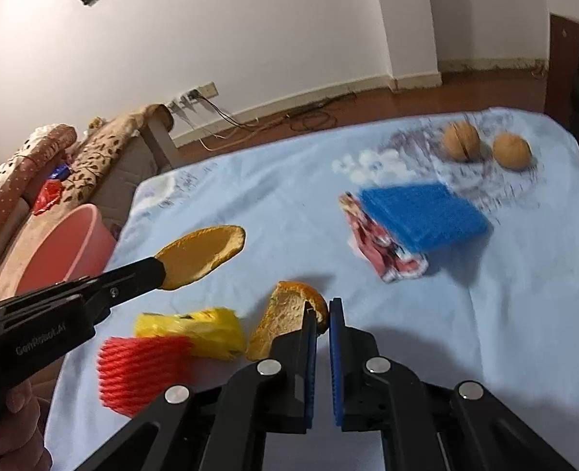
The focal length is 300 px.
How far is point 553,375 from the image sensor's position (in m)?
0.101

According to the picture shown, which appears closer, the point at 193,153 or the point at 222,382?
the point at 222,382

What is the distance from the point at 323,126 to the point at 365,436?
4.676 feet

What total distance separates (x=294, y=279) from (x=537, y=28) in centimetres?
235.6

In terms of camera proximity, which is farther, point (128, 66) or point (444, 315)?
point (128, 66)

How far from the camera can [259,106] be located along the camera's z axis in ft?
5.407

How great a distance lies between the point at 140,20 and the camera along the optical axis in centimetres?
121.4

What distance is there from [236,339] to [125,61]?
1920 millimetres

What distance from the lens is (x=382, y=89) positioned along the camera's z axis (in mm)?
1509

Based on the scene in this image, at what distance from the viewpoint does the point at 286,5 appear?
1221 millimetres

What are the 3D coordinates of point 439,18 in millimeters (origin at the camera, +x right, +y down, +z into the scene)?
(841, -1295, 1243)

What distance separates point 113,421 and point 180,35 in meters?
1.771

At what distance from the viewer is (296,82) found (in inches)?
61.21

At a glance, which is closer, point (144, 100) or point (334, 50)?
point (334, 50)

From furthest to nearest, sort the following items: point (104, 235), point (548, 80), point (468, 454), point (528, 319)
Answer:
point (548, 80), point (104, 235), point (528, 319), point (468, 454)

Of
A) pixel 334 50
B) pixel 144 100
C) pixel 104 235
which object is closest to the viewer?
pixel 104 235

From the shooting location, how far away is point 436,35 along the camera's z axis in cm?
132.7

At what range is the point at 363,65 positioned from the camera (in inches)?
57.31

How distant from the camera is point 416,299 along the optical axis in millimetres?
170

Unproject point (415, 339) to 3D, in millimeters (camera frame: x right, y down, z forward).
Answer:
(71, 61, 154)

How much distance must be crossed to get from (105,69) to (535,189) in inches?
82.66

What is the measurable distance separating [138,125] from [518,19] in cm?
222.5

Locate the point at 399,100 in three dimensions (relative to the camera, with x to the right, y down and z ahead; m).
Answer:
(0.565, -0.721, 1.385)
